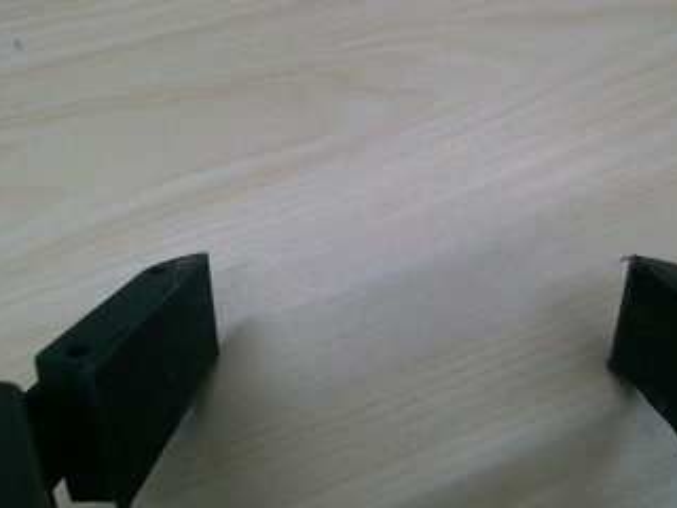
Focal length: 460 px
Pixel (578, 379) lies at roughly ten centimetres from the camera.
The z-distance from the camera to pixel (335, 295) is eleven centimetres.
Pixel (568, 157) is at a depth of twelve centimetres.
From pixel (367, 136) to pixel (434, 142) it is two centimetres.
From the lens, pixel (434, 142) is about thirteen centimetres away.
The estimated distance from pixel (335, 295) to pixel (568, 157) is seven centimetres.
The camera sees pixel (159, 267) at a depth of nine centimetres.
